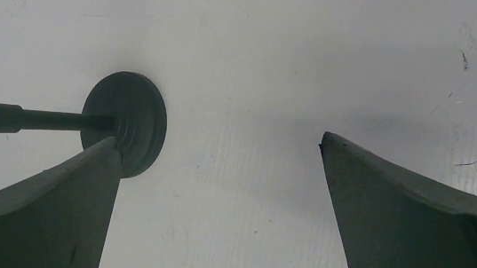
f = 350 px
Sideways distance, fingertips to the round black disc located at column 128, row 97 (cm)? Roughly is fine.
About 10cm to the left, I think.
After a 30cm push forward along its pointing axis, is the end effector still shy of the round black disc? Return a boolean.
false
